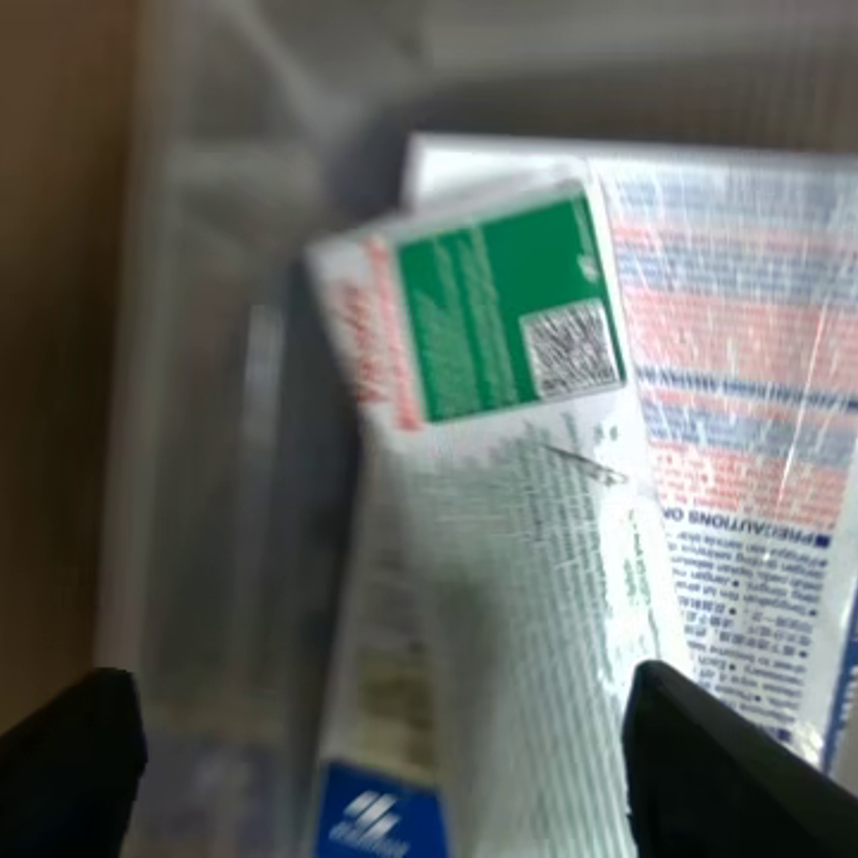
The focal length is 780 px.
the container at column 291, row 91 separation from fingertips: 0.170 m
